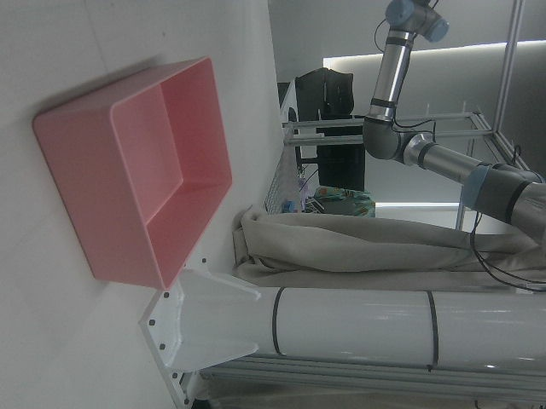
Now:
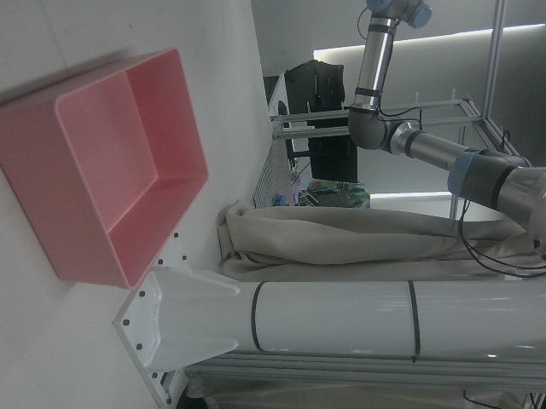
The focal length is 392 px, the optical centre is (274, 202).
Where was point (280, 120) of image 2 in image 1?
[291, 127]
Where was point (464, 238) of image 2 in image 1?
[476, 250]
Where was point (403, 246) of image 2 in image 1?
[416, 256]
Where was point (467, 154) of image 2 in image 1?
[482, 168]
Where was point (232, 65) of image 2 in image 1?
[250, 72]
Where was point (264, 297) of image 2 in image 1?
[284, 302]
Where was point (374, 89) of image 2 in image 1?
[389, 100]
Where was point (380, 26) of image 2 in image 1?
[397, 39]
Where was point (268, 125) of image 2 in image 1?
[280, 132]
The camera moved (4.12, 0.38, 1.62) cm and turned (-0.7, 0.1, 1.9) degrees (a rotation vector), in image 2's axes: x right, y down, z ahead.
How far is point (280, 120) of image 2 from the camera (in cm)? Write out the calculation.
Same point in image 1: (291, 127)
Lens distortion: small
With the camera's turn undone = (291, 127) rotated by (0.7, -0.1, -1.9) degrees = (288, 122)
Disparity in x = 288 - 280 = 8 px, too small to triangulate
Depth ~ 203.1 cm
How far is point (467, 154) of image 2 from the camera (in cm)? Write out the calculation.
Same point in image 1: (482, 168)
Lens distortion: small
With the camera's turn undone = (482, 168) rotated by (0.7, -0.1, -1.9) degrees = (480, 156)
Disparity in x = 480 - 467 = 13 px
Pixels from centre = 480 - 274 = 206 px
Depth = (focal length * move right - pixels from centre * move ahead) / disparity = (392 * 4.12 - 206 * 1.62) / 13 = (1615.04 - 333.72) / 13 = 1281.32 / 13 = 98.6 cm
